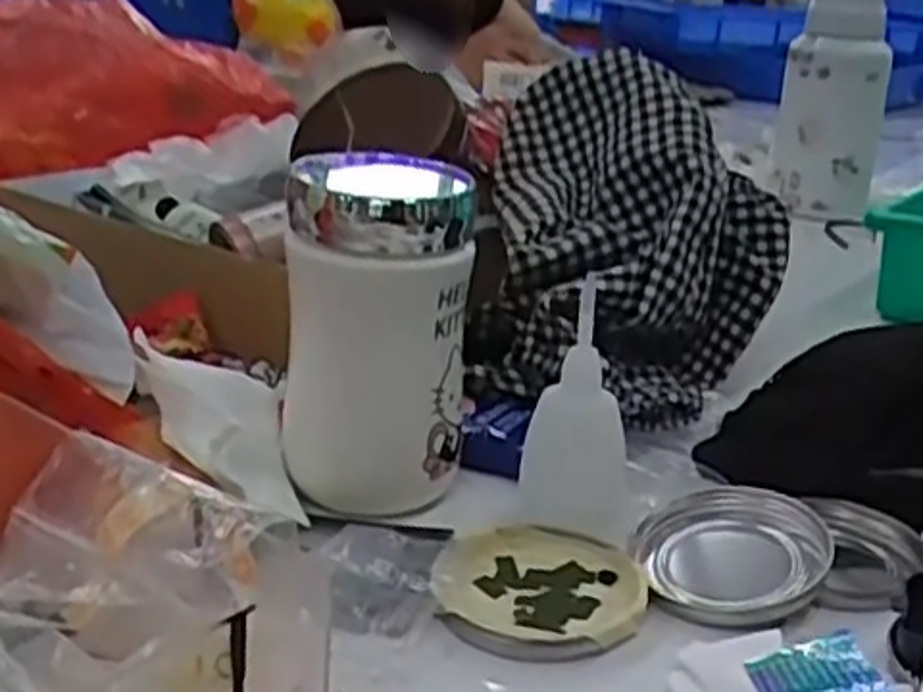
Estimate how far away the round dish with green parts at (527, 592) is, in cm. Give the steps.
Edge pixels: (433, 592), (649, 592)
Physical span ≈ 8.3 cm
Apparent span = 649 − 433 = 216 px
Focal length ≈ 1150 px
Depth = focal length × physical span ÷ apparent span = 1150 × 8.3 ÷ 216 = 44.2 cm
